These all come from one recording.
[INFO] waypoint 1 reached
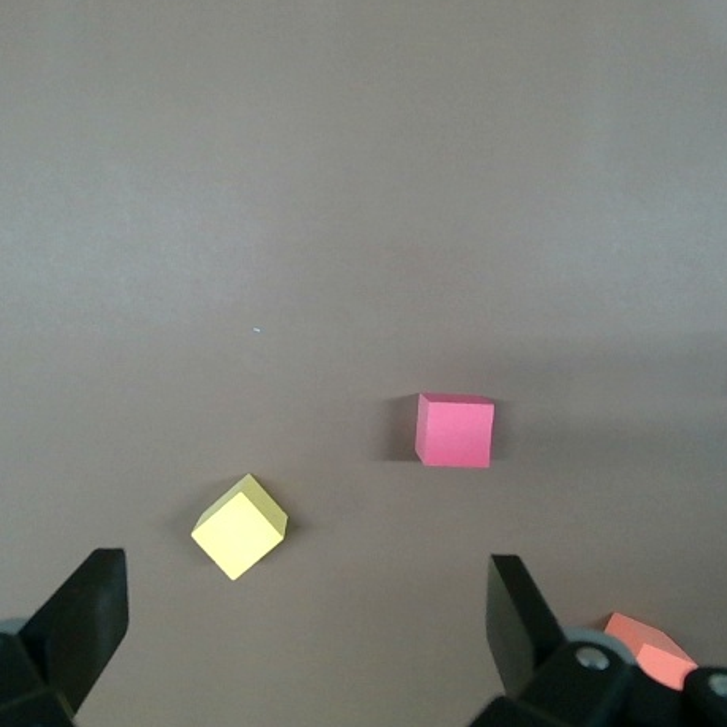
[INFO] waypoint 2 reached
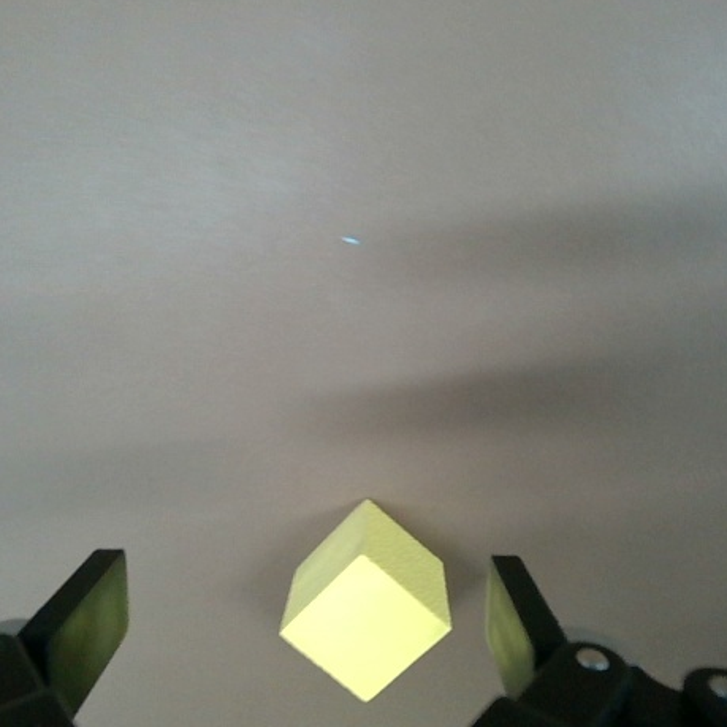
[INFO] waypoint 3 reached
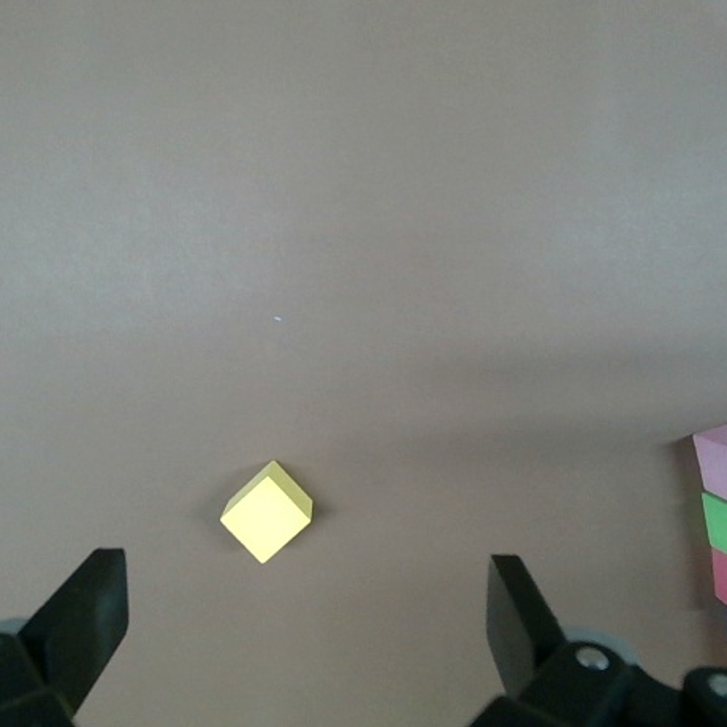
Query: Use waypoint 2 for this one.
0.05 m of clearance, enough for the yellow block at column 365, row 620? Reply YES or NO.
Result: NO
